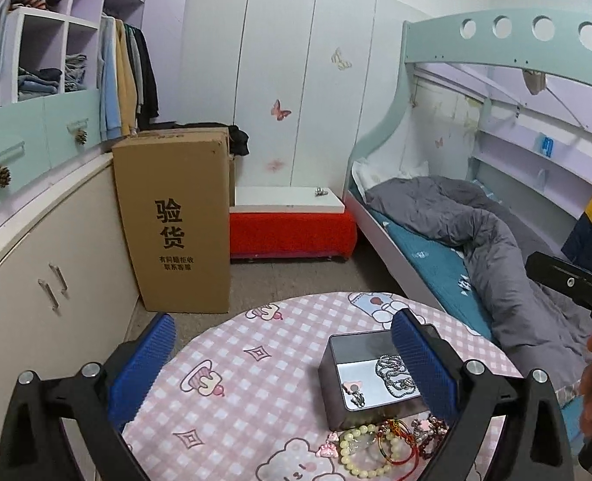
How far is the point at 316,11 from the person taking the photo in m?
1.168

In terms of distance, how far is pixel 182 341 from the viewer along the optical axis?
1.100m

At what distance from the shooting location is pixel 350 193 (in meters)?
1.711

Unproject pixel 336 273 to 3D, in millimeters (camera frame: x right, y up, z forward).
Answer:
(253, -205, 1643)

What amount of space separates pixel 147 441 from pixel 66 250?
65.0 cm

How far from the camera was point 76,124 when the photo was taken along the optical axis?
0.641 meters

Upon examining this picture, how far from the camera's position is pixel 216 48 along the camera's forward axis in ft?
3.936

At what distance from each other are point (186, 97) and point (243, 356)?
4.977ft

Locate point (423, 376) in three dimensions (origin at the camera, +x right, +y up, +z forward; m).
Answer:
(0.045, -0.047, 0.077)

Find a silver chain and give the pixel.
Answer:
[395,375]

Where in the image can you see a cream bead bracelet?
(362, 452)

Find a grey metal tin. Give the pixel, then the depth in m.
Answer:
(328, 367), 0.268 m

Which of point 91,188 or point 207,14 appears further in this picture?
point 207,14

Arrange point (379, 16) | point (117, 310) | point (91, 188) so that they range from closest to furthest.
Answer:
point (91, 188)
point (117, 310)
point (379, 16)

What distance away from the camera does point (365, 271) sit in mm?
1685

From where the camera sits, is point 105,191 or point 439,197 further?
point 439,197

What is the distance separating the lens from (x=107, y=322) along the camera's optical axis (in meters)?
0.794

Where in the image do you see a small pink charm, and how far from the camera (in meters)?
(355, 389), 0.284 meters

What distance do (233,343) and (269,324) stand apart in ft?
0.197

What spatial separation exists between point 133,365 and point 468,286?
3.826 feet

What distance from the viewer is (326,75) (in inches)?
55.35

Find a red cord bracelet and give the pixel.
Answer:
(402, 452)
